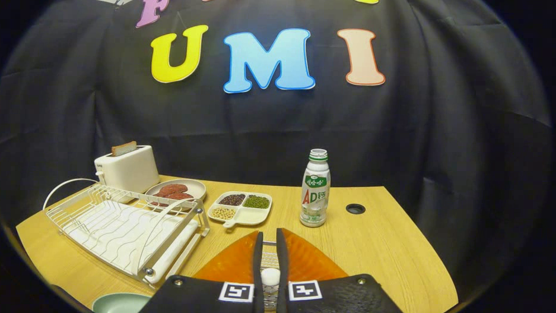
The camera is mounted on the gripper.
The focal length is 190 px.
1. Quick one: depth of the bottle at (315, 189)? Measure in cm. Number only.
38.3
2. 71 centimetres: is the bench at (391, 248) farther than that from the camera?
No.
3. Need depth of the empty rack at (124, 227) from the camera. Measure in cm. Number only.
33.0
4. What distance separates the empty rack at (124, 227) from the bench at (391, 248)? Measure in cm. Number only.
60.1
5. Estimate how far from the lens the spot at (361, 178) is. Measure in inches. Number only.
28.7
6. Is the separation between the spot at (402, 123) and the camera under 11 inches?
No.
